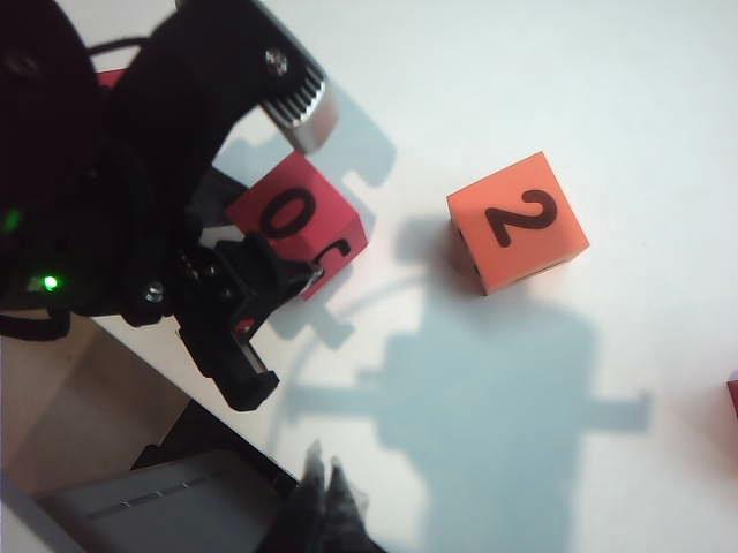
Q: If a gripper meant to grasp the leftmost of the orange block at pixel x=513, y=218 or the red block at pixel x=293, y=206 in the image slipped onto the other one, which did it end up grasping?
A: The orange block
Q: The arm sets a ruler down so it separates the orange block at pixel x=513, y=218 from the red block at pixel x=293, y=206. Which side of the ruler is the red block at pixel x=293, y=206 on in the image, right or left?
A: Left
